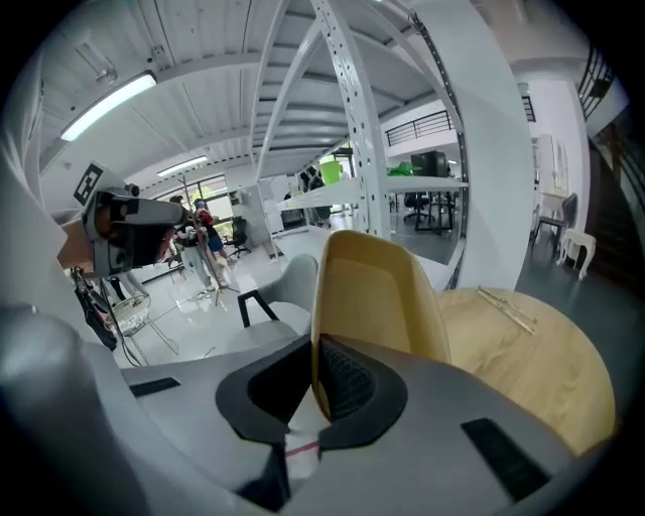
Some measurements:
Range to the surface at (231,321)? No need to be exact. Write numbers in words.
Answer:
one hundred fifty-one centimetres
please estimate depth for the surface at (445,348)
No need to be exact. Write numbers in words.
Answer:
twelve centimetres
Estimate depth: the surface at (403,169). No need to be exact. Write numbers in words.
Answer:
forty-one centimetres
